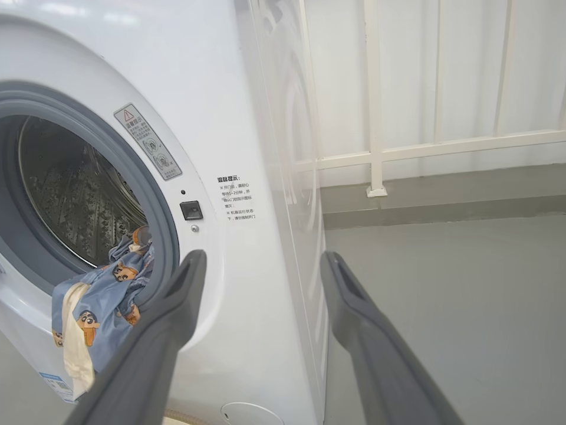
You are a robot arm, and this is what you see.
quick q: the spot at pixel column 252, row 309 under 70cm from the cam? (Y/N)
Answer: Y
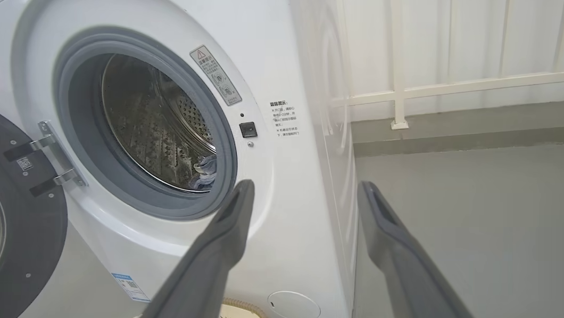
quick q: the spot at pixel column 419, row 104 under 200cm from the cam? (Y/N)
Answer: Y
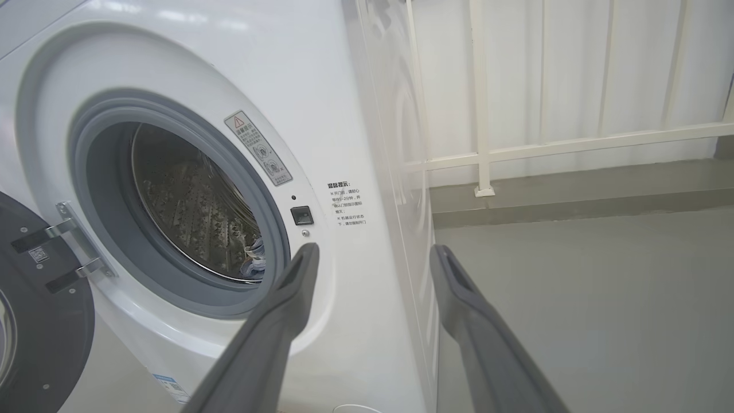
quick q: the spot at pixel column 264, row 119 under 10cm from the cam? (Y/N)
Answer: N
